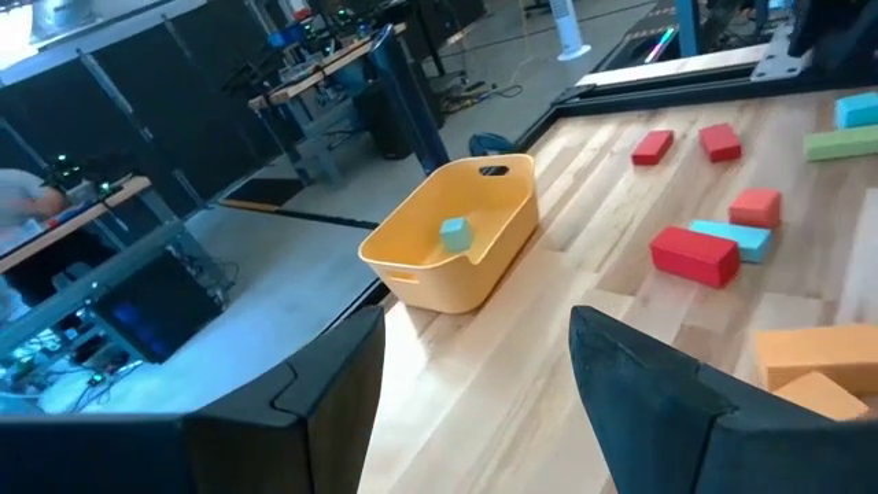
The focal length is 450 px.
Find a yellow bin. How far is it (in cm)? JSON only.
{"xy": [441, 280], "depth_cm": 42.5}
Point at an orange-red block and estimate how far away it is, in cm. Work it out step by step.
Pixel: (696, 255)
Opposite edges: (688, 277), (701, 234)
Apparent size = √((701 − 688)² + (277 − 234)²) = 45 px
True size ≈ 3.8 cm
Depth = focal length × true size / apparent size = 450 × 3.8 / 45 = 38.0 cm
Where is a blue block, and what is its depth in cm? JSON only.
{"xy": [751, 238], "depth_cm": 36.4}
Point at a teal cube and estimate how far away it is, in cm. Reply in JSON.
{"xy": [456, 232], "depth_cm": 54.0}
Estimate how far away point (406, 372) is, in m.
0.43
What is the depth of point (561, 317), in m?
0.40
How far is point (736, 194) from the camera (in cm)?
43.7
